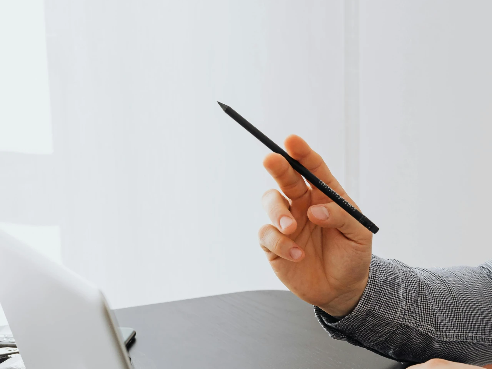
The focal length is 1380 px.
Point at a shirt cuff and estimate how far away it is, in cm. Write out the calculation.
Location: (371, 307)
Opposite edges: (342, 338), (400, 265)
Span in the image = sqrt((400 - 342)**2 + (338 - 265)**2) = 93 px
Real span ~ 8.5 cm
Distance = focal length * real span / span in the image = 1380 * 8.5 / 93 = 126.1 cm
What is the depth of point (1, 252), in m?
0.918
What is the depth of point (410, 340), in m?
1.255
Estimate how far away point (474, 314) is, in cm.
132.4
